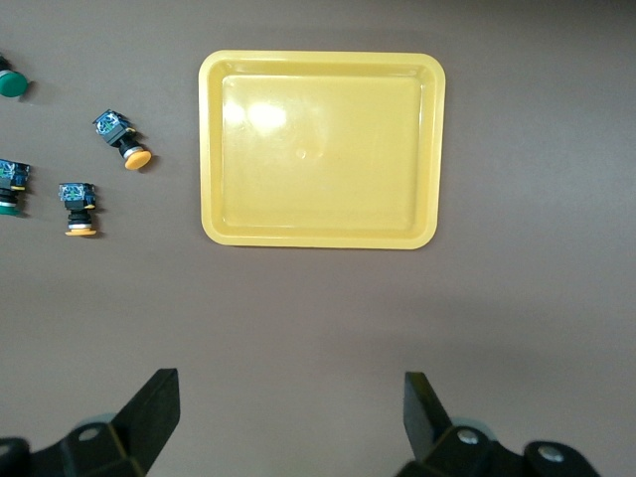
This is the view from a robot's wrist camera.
Compared to 60 centimeters, is the yellow tray wider?
1) No
2) Yes
1)
What distance is the yellow button from the camera at?
1) 28.7 centimeters
2) 15.4 centimeters
3) 53.7 centimeters
3)
How far is the yellow button near (122, 137) to the yellow tray near (320, 149)?
1) 27.9 centimeters
2) 19.1 centimeters
1)
